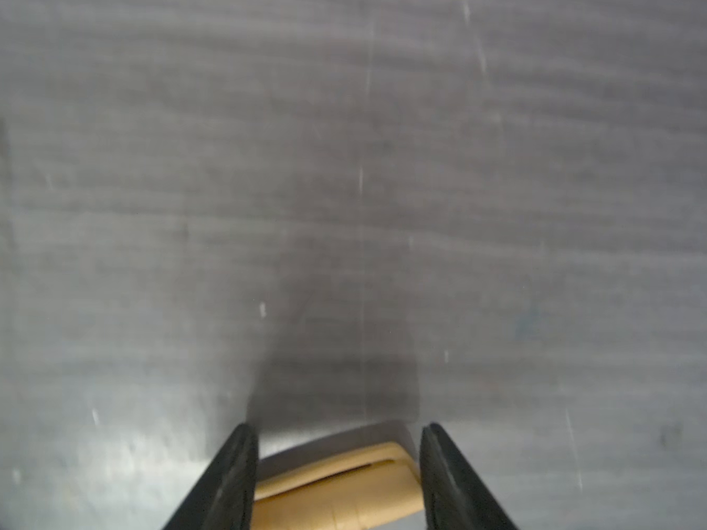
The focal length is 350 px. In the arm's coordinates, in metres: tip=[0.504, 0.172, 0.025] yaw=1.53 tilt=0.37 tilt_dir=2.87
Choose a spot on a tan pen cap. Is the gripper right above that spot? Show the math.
Tan pen cap: pixel (334, 488)
Spot straight below the gripper: (335, 425)
Error right in the image ~ -0.001 m
Error up in the image ~ -0.014 m
Image right, in the arm's axes = (cos(yaw), sin(yaw)) = (cos(1.53), sin(1.53)) = (0.041, 0.999)
Image up, in the arm's axes = (-sin(yaw), cos(yaw)) = (-0.999, 0.041)
Move = error right * image right + error up * image up = -0.001 * (0.041, 0.999) + (-0.014) * (-0.999, 0.041) = (0.014, -0.002) m
Goal = tip + move = (0.504, 0.172) + (0.014, -0.002) = (0.518, 0.170) m
Length of the move = sqrt(0.014**2 + (-0.002)**2) = 0.014 m
Lined up (within 0.02 m)? 0.014 < 0.02, so yes
